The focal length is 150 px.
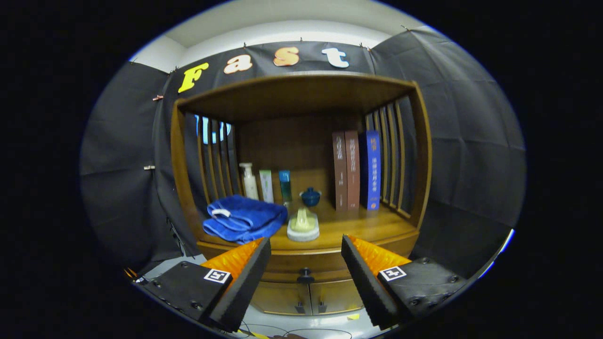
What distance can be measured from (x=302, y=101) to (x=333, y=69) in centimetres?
102.5

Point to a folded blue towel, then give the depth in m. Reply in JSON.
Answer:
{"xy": [242, 217], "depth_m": 0.326}

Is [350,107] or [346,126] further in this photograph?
[346,126]

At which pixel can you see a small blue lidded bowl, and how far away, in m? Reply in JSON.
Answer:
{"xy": [310, 196], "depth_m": 0.500}

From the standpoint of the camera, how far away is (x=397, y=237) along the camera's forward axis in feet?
0.90

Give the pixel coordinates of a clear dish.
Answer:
(303, 226)

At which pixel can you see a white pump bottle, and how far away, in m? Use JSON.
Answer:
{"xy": [248, 180], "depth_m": 0.525}

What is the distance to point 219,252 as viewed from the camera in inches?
10.83

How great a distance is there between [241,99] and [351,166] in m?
0.37

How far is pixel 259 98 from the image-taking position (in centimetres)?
32.1

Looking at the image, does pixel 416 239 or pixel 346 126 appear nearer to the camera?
pixel 416 239

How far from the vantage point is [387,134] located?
0.45 m

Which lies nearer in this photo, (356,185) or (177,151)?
(177,151)

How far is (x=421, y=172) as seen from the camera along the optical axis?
270mm

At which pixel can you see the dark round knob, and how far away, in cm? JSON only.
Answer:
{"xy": [305, 272], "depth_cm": 26.0}

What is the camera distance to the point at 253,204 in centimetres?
40.0

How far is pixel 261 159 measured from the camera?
0.61 metres

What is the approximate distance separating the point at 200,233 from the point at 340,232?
0.36m

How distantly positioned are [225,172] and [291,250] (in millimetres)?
387

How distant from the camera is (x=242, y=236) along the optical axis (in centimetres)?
29.4

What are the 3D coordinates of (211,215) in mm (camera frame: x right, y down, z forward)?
(-244, 120, 336)

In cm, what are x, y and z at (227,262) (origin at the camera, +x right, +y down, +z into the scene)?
(-5.7, 7.2, 8.5)

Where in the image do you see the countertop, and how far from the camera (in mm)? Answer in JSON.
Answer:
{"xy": [358, 226], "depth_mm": 357}
